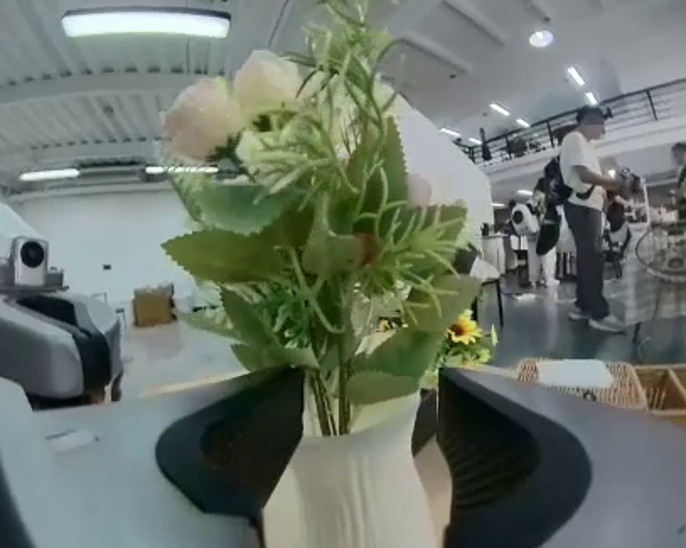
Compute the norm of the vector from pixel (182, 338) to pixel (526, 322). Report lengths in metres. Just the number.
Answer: 4.25
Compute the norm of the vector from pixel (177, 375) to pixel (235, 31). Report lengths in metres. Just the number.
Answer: 3.18
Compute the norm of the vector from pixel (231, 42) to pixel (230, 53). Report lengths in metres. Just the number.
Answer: 0.14
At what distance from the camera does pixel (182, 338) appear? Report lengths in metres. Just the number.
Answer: 3.46
